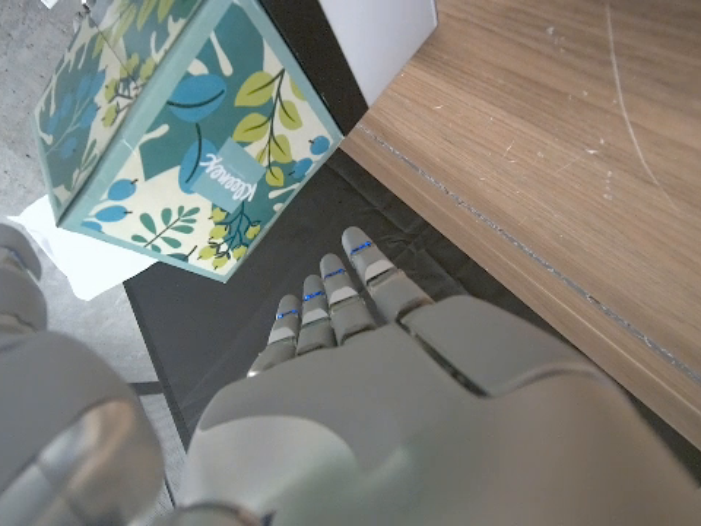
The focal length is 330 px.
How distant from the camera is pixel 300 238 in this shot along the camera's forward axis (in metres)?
0.85

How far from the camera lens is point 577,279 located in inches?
14.77

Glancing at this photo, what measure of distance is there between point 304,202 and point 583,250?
66.7cm

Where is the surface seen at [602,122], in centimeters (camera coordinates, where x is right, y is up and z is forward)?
(12.1, 6.4, 18.6)

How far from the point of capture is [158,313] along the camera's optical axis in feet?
3.22

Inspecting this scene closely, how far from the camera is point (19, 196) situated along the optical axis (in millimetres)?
825

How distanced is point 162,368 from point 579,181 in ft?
3.46

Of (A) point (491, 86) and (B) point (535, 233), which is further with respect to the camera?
(B) point (535, 233)

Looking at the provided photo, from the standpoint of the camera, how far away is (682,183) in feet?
0.60

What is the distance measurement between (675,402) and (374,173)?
1.888 ft

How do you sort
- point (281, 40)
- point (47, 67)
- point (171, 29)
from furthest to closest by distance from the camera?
point (47, 67)
point (281, 40)
point (171, 29)

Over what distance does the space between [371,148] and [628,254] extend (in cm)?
42.5

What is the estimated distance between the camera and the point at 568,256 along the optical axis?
34.3 cm

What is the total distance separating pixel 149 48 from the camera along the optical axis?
0.435ft

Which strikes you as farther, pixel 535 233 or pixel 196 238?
pixel 535 233

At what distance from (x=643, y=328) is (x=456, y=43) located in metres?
0.30

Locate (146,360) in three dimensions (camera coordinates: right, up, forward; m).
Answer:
(-1.087, -0.477, 1.580)

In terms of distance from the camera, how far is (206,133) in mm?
152

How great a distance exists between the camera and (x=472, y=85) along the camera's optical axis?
23.9 cm

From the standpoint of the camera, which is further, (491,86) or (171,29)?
(491,86)

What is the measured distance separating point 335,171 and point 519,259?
52.4cm

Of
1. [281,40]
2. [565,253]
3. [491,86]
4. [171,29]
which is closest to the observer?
[171,29]

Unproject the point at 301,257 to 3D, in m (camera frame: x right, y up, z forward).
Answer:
(-0.132, 0.011, 0.839)
